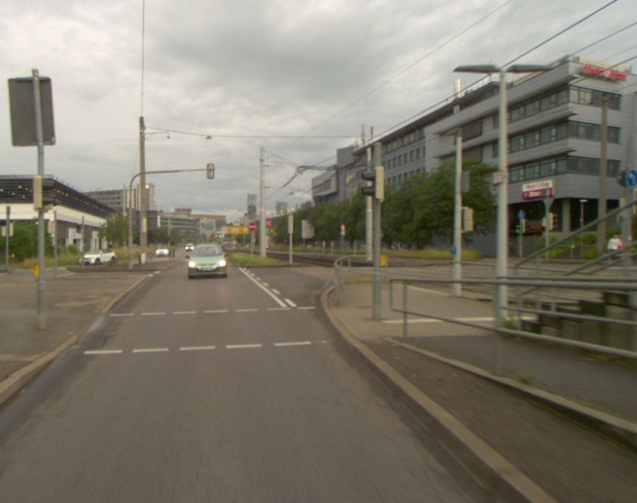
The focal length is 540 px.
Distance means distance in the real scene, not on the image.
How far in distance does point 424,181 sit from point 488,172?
937cm

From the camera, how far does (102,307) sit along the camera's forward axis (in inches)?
500

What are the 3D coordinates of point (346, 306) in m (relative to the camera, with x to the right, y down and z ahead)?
(0.48, 1.30, 13.16)

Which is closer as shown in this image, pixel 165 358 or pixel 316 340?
pixel 165 358

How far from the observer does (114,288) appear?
17.9 m

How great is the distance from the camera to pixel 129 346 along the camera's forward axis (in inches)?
338

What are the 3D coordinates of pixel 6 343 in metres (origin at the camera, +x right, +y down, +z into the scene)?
(-5.19, 1.54, 8.09)

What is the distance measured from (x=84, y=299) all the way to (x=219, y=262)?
32.8ft

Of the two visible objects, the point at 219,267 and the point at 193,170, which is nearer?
the point at 219,267

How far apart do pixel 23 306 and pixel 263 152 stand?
101 feet

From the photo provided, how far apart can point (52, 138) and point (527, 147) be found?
64630 mm

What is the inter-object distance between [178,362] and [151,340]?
1.93m

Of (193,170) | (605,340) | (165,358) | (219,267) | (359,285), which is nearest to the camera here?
(605,340)

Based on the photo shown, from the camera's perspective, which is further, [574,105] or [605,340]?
[574,105]

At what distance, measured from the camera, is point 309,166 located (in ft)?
140

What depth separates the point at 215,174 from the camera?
34.5 meters

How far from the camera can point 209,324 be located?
10.7 meters

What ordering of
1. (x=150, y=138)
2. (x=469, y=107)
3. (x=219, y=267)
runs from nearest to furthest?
(x=219, y=267), (x=150, y=138), (x=469, y=107)

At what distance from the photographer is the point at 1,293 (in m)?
15.8

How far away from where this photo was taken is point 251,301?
565 inches

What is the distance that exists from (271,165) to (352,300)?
29.3 m

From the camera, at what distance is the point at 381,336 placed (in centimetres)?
936

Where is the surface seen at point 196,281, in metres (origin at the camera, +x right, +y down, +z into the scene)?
(-5.46, 1.29, 22.89)
